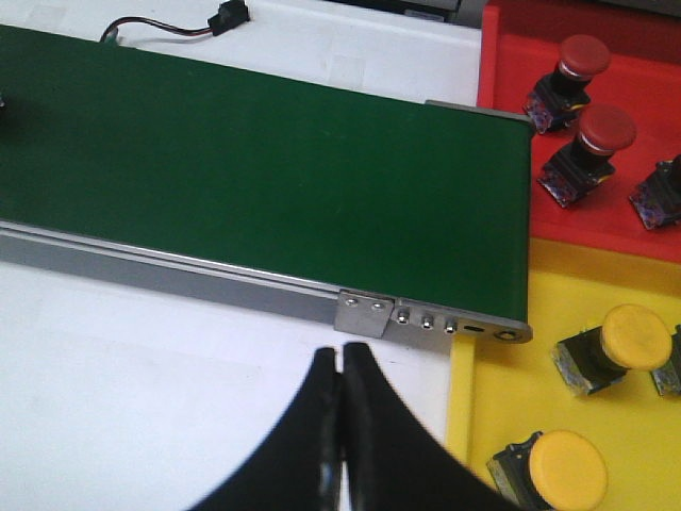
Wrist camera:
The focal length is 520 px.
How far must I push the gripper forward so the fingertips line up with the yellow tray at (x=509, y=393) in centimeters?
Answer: 18.9 cm.
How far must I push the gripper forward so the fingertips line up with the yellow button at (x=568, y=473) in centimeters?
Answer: 10.0 cm.
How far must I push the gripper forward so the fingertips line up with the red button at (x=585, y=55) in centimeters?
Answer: 31.2 cm.
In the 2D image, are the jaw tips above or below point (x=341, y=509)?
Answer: Above.
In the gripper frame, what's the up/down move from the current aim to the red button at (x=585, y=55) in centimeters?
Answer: 6.5 cm up.
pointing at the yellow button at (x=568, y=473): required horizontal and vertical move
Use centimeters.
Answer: 11.0 cm right, then 12.3 cm down.
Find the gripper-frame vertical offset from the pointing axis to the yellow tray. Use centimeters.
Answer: 14.3 cm down.
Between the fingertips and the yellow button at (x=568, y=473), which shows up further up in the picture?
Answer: The fingertips.
